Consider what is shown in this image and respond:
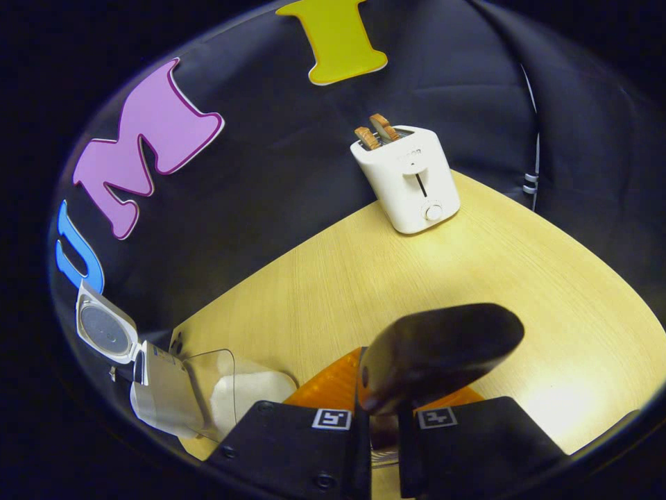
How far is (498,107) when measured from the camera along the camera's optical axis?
0.955 ft

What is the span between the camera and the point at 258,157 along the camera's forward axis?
370 millimetres

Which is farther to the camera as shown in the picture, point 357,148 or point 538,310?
point 357,148

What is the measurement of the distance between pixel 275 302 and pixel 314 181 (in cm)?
29.4

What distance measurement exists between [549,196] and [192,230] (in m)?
0.86

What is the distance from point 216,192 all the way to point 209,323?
1.373ft

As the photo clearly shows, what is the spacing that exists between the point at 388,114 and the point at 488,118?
9.17 inches

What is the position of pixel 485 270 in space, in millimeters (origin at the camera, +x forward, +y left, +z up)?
(236, -194, -29)

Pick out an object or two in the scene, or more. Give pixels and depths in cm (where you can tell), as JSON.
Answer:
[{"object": "cooker", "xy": [158, 389]}, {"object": "wooden spoon", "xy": [439, 354]}, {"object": "white toaster", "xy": [408, 177], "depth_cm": 28.5}]

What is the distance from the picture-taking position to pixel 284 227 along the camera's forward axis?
0.51 meters

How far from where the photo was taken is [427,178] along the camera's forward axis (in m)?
0.28

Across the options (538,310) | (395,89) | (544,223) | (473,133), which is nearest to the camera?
(538,310)

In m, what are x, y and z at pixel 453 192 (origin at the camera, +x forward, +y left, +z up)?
(0.305, -0.187, 0.106)

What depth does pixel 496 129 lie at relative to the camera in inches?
13.26

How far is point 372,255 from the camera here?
385 mm

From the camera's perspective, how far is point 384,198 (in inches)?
12.89

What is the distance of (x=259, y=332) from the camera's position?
40.2cm

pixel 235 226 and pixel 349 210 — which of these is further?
pixel 349 210
